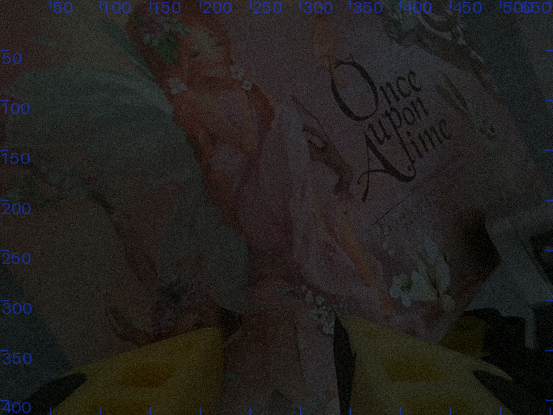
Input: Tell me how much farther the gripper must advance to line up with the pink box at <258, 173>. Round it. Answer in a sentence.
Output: Depth-wise, along the approach, the pink box at <258, 173> lies in front of the fingers by 4 cm.
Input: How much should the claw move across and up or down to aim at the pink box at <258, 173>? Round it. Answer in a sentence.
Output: In the plane normal to the approach direction, the tool must move to align with the pink box at <258, 173> by 1 cm to the left and 3 cm up.
